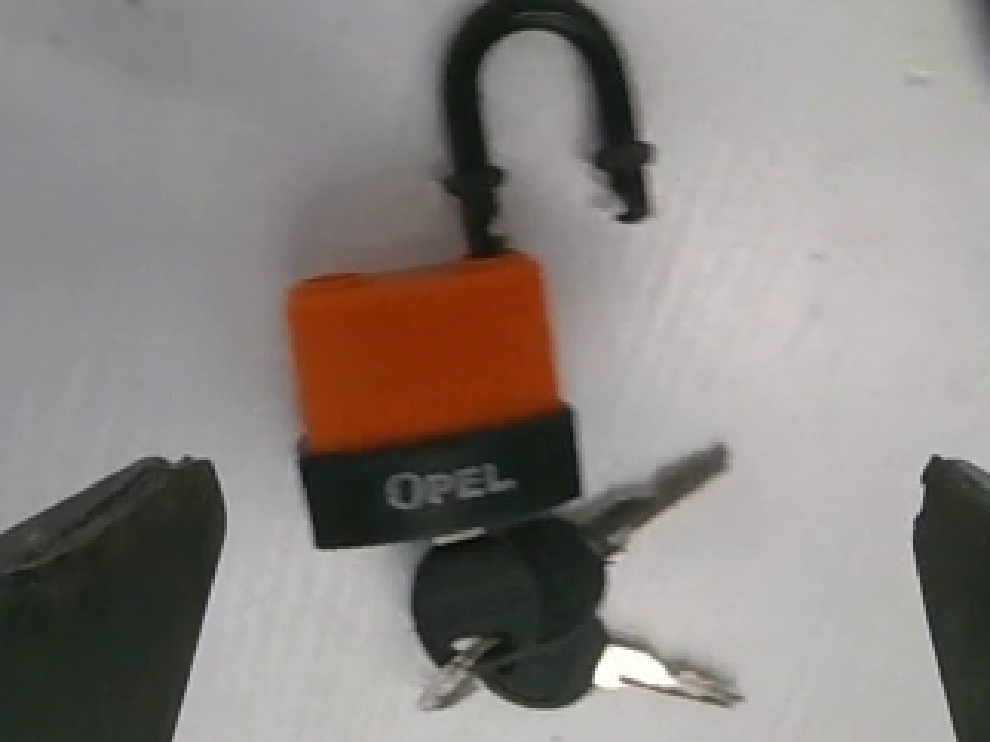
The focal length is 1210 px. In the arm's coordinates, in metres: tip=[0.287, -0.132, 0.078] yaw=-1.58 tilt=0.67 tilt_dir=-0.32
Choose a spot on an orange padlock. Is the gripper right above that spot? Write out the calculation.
Orange padlock: pixel (439, 421)
Spot straight below the gripper: (496, 387)
Error right in the image ≈ -0.010 m
Error up in the image ≈ -0.005 m
Image right, in the arm's axes = (cos(yaw), sin(yaw)) = (cos(-1.58), sin(-1.58)) = (-0.009, -1.000)
Image up, in the arm's axes = (-sin(yaw), cos(yaw)) = (1.000, -0.009)
Move = error right * image right + error up * image up = -0.010 * (-0.009, -1.000) + (-0.005) * (1.000, -0.009) = (-0.005, 0.010) m
Goal = tip + move = (0.287, -0.132) + (-0.005, 0.010) = (0.282, -0.122) m
Length of the move = sqrt((-0.005)^2 + 0.010^2) = 0.011 m
Lined up (within 0.02 m)? 0.011 < 0.02, so yes
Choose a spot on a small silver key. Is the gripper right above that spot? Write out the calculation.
Small silver key: pixel (629, 666)
Spot straight below the gripper: (496, 387)
Error right in the image ≈ 0.029 m
Error up in the image ≈ -0.064 m
Image right, in the arm's axes = (cos(yaw), sin(yaw)) = (cos(-1.58), sin(-1.58)) = (-0.009, -1.000)
Image up, in the arm's axes = (-sin(yaw), cos(yaw)) = (1.000, -0.009)
Move = error right * image right + error up * image up = 0.029 * (-0.009, -1.000) + (-0.064) * (1.000, -0.009) = (-0.064, -0.028) m
Goal = tip + move = (0.287, -0.132) + (-0.064, -0.028) = (0.223, -0.160) m
Length of the move = sqrt((-0.064)^2 + (-0.028)^2) = 0.070 m
Lined up (within 0.02 m)? 0.070 >= 0.02, so no
